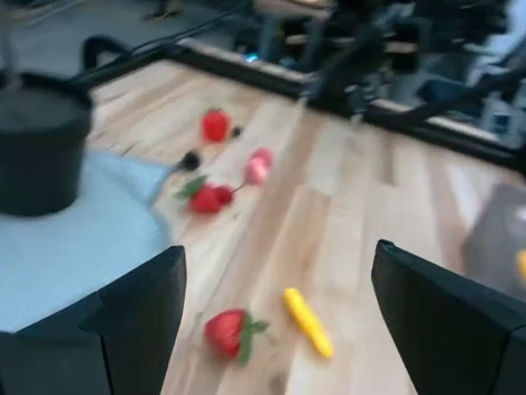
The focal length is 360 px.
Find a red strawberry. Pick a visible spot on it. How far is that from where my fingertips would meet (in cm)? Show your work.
Where the fingertips would meet: at (277, 260), depth ≈ 11.0 cm
Red strawberry: at (215, 120), depth ≈ 50.8 cm
Ahead = object depth - fingertip depth = 50.8 - 11.0 = 39.8 cm
Right of the fingertips ≈ -4.9 cm
Down from the fingertips ≈ -12.5 cm
Distance = sqrt(ahead^2 + right^2 + down^2) = sqrt(39.8^2 + (-4.9)^2 + (-12.5)^2) = 42.0 cm
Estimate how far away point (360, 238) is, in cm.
40.8
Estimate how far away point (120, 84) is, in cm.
61.0
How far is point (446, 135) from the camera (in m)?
0.697
